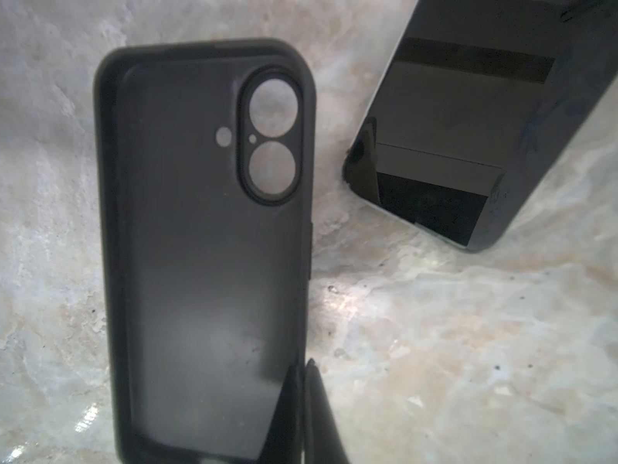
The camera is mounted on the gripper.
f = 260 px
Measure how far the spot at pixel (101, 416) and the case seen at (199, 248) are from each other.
18.6 centimetres
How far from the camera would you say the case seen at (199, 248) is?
9.1 centimetres
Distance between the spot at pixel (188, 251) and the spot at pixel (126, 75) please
5.8 centimetres
